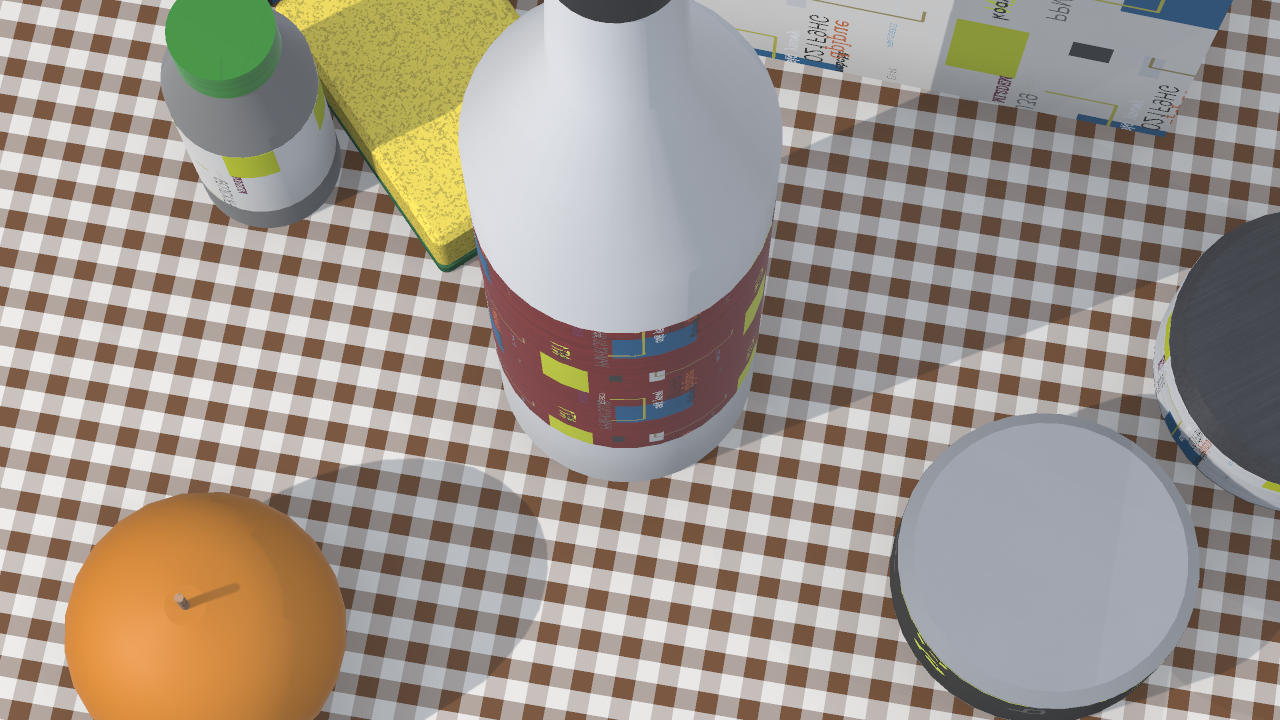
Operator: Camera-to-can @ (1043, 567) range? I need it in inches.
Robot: The distance from the camera to the can @ (1043, 567) comes out to 30 inches.
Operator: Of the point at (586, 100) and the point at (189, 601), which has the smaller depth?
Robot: Between the point at (189, 601) and the point at (586, 100), the nearer to the camera turns out to be the point at (586, 100).
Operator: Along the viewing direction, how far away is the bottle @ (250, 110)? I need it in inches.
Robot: The distance between the lens and the bottle @ (250, 110) is 29 inches.
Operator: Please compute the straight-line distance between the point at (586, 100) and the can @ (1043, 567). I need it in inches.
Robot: The distance of the point at (586, 100) from the can @ (1043, 567) is about 10 inches.
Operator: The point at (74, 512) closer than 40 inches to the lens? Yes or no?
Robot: Yes
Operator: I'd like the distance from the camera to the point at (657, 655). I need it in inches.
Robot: The point at (657, 655) lies at roughly 31 inches from the camera.
